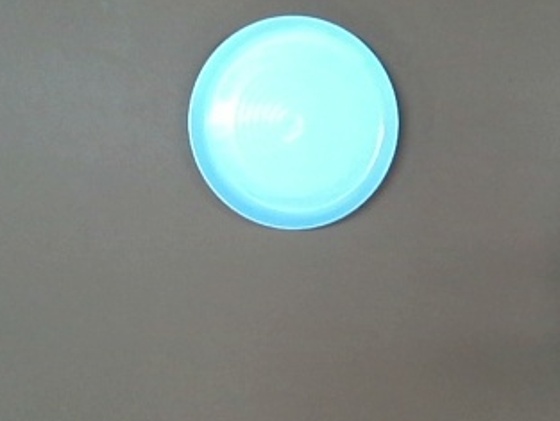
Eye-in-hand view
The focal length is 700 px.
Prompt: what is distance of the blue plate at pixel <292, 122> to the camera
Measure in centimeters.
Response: 62.8

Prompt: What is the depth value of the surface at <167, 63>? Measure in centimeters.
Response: 64.9

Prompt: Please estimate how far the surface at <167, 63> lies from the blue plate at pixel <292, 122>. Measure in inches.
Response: 4.9

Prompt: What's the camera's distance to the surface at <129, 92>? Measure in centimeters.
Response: 65.5

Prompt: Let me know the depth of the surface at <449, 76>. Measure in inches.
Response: 24.2

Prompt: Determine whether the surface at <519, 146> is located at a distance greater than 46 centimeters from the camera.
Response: yes

